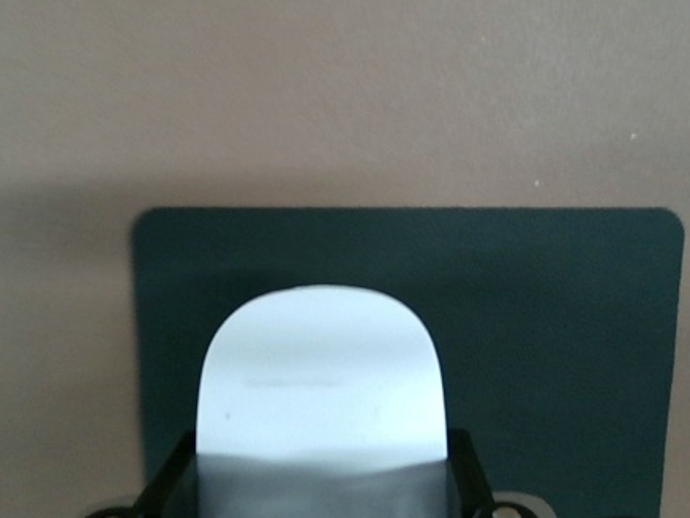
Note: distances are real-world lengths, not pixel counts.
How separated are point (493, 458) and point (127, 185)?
173mm

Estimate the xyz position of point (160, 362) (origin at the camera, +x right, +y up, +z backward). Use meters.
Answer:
(-0.068, -0.038, -0.231)

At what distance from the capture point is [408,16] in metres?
0.209

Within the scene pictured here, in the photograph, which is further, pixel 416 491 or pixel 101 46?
pixel 101 46

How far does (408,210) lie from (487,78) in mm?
55

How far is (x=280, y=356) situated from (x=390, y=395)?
0.028 meters

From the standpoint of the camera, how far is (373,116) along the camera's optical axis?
0.215 meters

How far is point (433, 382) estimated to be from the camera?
150 millimetres

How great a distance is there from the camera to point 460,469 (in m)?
0.136

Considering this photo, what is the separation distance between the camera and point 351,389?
15.0 centimetres

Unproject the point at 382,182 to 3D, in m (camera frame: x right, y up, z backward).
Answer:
(0.014, 0.028, -0.220)

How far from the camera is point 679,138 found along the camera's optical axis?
221 millimetres

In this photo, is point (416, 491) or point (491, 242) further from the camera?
point (491, 242)

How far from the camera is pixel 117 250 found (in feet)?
0.728

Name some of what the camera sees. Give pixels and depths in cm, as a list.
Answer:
- black mat [566, 316]: 23.3 cm
- white mouse [324, 433]: 14.8 cm

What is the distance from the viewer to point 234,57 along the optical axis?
0.210 meters

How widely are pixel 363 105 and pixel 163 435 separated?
0.144 m

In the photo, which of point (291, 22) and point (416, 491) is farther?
point (291, 22)
